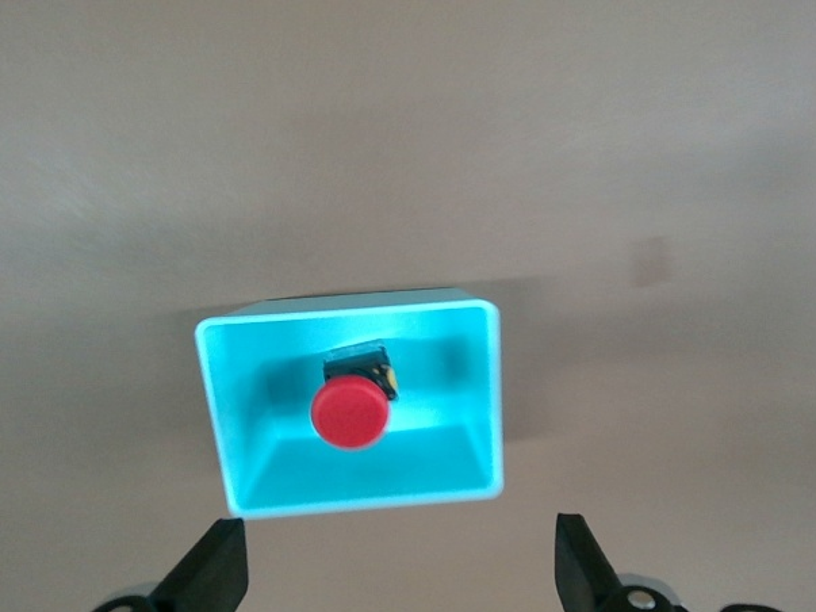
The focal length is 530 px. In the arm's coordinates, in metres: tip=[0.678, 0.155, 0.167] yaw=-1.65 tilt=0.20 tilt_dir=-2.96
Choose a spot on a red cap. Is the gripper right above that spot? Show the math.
Red cap: at (349, 406)
Going straight down, the gripper lands at: (406, 354)
Offset right in the image ~ -0.026 m
Offset up in the image ~ 0.001 m
Image right, in the arm's axes = (cos(yaw), sin(yaw)) = (cos(-1.65), sin(-1.65)) = (-0.079, -0.997)
Image up, in the arm's axes = (-sin(yaw), cos(yaw)) = (0.997, -0.079)
Move = offset right * image right + offset up * image up = -0.026 * (-0.079, -0.997) + 0.001 * (0.997, -0.079) = (0.003, 0.026) m
Target = tip + move = (0.678, 0.155) + (0.003, 0.026) = (0.681, 0.181) m
Distance to move = sqrt(0.003**2 + 0.026**2) = 0.026 m
Lined up (within 0.02 m)? 0.026 >= 0.02, so no
